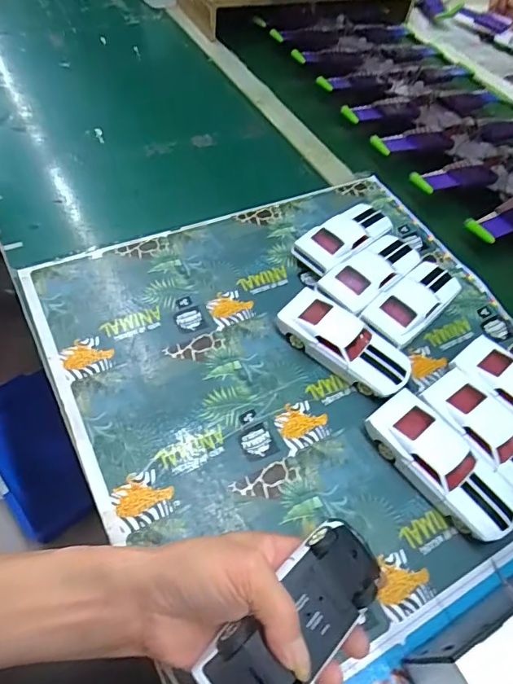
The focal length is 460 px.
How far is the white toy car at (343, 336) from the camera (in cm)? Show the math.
Endpoints: (285, 305), (405, 386)
Physical span ≈ 13.6 cm
Apparent span = √((405 - 285)² + (386 - 305)²) = 145 px
Depth = focal length · physical span / apparent span = 460 · 13.6 / 145 = 43.1 cm
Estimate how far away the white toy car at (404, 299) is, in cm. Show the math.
Endpoints: (379, 333), (445, 270)
Physical span ≈ 9.5 cm
Apparent span = √((445 - 379)² + (333 - 270)²) = 91 px
Depth = focal length · physical span / apparent span = 460 · 9.5 / 91 = 48.0 cm
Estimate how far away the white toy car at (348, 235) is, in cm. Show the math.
Endpoints: (301, 262), (379, 210)
Physical span ≈ 10.6 cm
Apparent span = √((379 - 301)² + (262 - 210)²) = 94 px
Depth = focal length · physical span / apparent span = 460 · 10.6 / 94 = 51.9 cm
